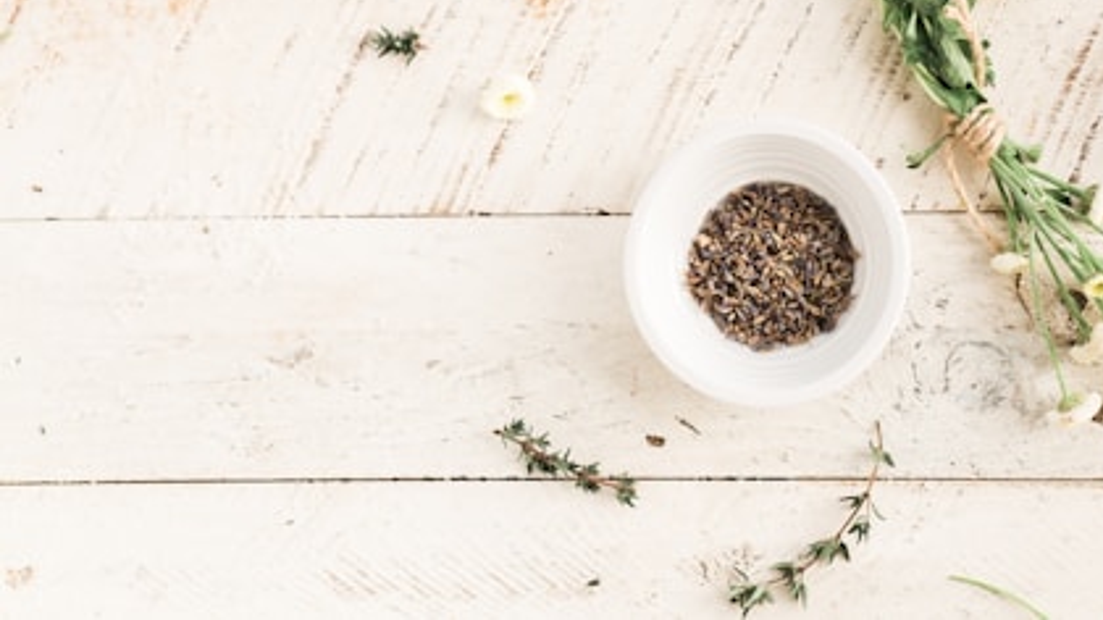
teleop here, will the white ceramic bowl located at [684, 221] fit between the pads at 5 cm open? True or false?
false

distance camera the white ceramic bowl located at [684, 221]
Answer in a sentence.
The white ceramic bowl located at [684, 221] sits about 74.7 cm away.

